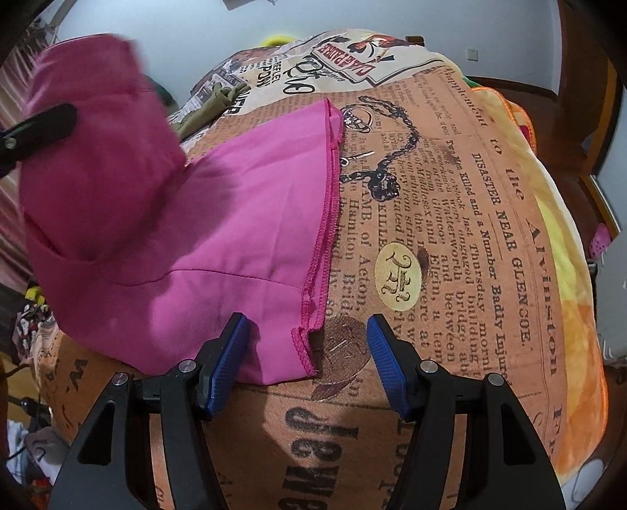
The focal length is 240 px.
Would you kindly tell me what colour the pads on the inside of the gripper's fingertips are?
Blue

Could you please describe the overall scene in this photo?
A bright pink garment or piece of fabric lies on a bed covered with a brown, newspaper-style printed sheet, and part of it is lifted up on the left. Two black gripper fingers with blue pads reach in from the bottom of the view. Behind the bed are a pale wall with an outlet and a dark floor.

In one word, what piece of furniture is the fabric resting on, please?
Bed

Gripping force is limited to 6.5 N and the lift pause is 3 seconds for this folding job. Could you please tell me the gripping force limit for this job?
6.5 N

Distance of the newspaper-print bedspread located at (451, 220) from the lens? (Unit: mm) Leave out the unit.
152

